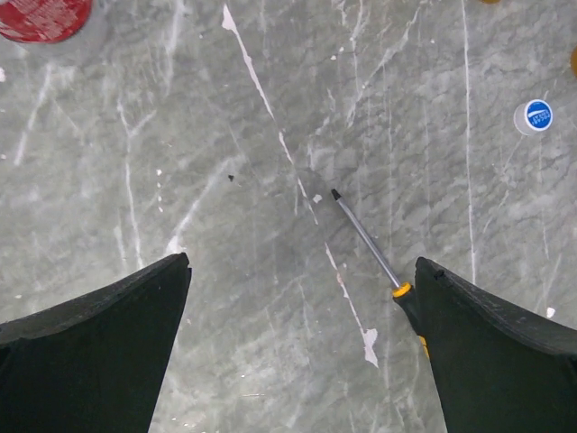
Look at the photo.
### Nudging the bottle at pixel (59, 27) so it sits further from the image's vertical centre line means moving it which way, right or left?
left

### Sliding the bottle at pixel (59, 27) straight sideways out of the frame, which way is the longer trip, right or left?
right

